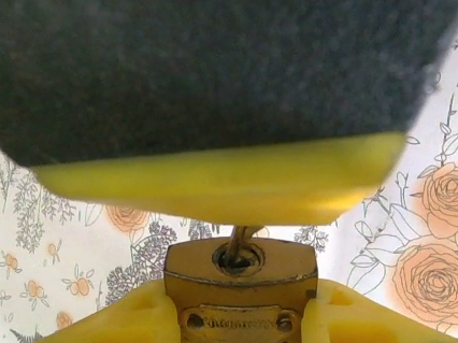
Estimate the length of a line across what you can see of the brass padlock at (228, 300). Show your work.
Actual size ≈ 2.6 cm
Opposite edges: (173, 300), (308, 300)
Apparent size = 308 - 173 = 135 px
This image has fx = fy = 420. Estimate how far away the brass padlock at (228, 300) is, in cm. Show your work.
Distance from the camera = focal length · actual size / apparent size = 420 · 2.6 / 135 = 8.1 cm
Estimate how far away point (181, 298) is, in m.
0.082
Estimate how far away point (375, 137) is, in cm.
3.2
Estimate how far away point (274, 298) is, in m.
0.077
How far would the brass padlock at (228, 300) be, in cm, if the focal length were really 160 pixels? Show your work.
Distance from the camera = focal length · actual size / apparent size = 160 · 2.6 / 135 = 3.1 cm
